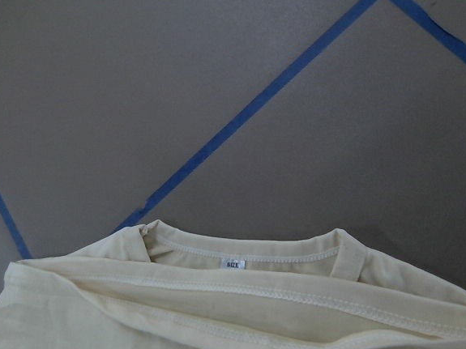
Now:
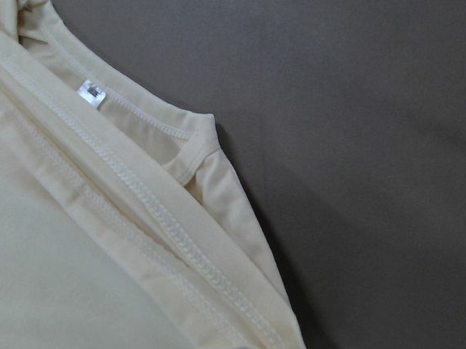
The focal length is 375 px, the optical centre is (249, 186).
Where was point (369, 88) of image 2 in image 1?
out of view
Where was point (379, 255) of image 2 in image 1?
out of view
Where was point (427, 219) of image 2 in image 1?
out of view
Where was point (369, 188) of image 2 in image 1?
out of view
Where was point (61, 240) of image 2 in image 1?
out of view
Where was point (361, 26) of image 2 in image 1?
out of view
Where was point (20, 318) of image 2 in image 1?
out of view
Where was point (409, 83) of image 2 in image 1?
out of view
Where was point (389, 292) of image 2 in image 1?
out of view
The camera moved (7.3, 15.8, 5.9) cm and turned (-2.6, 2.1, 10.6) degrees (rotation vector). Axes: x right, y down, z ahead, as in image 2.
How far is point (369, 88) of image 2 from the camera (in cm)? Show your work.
In image 1: out of view, so can't triangulate
Depth by eye ≈ 18.2 cm
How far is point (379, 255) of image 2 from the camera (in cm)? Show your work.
In image 1: out of view, so can't triangulate
Depth by eye ≈ 17.8 cm
